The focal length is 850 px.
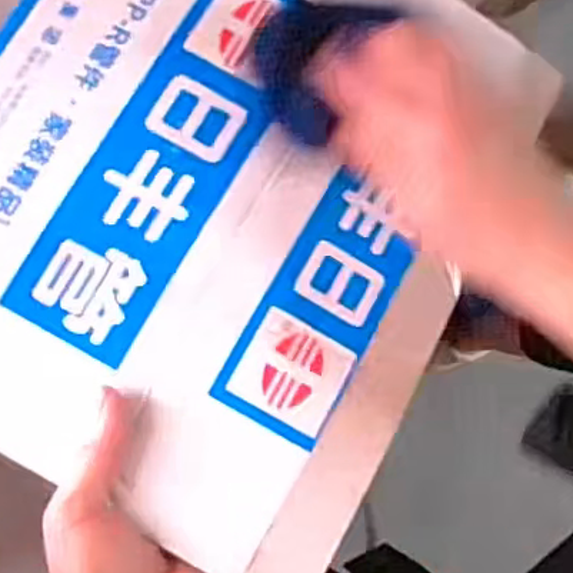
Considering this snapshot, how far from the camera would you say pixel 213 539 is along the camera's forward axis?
0.34 m

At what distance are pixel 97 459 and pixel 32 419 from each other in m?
0.04

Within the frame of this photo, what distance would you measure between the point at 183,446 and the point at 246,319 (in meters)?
0.06

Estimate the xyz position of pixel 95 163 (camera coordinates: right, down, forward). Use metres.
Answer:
(-0.086, -0.055, 0.378)

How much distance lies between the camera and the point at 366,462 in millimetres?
352

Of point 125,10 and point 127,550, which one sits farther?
point 125,10

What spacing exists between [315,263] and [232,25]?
0.398ft

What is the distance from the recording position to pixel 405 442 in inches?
30.95

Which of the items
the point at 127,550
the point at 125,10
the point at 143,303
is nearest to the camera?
the point at 127,550

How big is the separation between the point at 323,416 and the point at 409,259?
83 millimetres

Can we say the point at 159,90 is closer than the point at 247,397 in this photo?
No

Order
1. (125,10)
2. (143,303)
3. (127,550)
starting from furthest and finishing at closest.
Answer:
(125,10) > (143,303) > (127,550)

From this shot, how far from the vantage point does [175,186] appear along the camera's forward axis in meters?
0.38

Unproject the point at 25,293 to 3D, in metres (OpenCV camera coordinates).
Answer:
(-0.112, 0.003, 0.361)

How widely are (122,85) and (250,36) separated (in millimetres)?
64

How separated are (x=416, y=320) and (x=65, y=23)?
21.2cm

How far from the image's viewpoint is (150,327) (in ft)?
1.18

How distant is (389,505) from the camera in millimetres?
791

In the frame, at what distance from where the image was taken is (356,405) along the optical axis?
1.175 ft

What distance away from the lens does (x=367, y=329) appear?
14.62 inches

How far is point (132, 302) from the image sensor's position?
1.187 feet

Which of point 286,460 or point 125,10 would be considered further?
point 125,10

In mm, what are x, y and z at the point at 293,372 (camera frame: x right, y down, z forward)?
(3, 36, 359)
